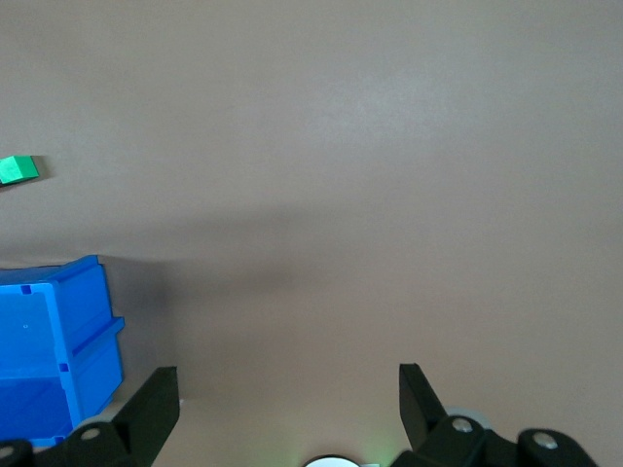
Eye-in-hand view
Input: How much more distant from the viewpoint is the point at (21, 115) than the point at (408, 418) in cm? Number only.
Output: 46.1
Input: What's the camera-distance offset of the point at (324, 410) beyond the point at (96, 95) in cm? Number only.
Output: 10.6
Input: depth of the point at (85, 122)
Use cm. Number only.
Output: 59.2
Input: From the camera, how far is the point at (39, 338) in cm? Number only.
Output: 67.4
Input: Is the separation between the point at (359, 243) and the camera under 200 cm? (yes/no)
Output: yes
